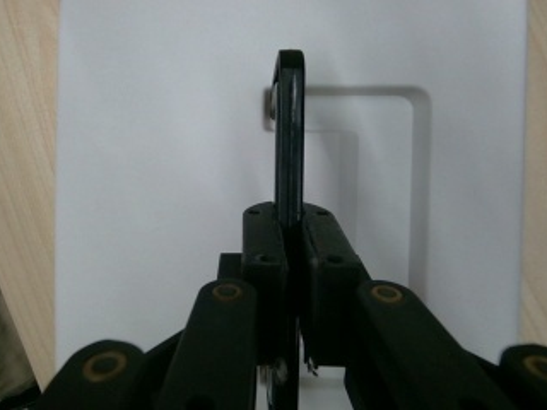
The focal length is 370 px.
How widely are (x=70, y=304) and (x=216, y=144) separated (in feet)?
0.34

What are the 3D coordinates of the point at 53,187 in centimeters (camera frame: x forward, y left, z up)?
(16.9, 10.4, 0.9)

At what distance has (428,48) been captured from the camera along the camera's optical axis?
16.4 cm

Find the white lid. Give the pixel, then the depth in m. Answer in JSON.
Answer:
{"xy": [168, 128], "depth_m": 0.167}

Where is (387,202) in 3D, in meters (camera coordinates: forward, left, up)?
(0.166, -0.049, 0.001)

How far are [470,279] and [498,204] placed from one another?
3.4 cm

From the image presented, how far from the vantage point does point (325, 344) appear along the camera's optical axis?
3.10 inches

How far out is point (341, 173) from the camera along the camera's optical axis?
0.17 m

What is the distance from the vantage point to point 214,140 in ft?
0.55

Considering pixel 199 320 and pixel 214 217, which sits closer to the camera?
pixel 199 320

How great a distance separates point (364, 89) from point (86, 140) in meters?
0.13

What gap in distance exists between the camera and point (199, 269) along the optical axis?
16.9 cm

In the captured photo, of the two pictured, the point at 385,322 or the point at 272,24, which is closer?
the point at 385,322

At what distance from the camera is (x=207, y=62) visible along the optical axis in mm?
166

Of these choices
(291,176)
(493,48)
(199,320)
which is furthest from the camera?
(493,48)

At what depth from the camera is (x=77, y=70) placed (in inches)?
6.56

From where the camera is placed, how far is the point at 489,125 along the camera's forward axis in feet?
0.54

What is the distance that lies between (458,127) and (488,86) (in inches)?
0.82
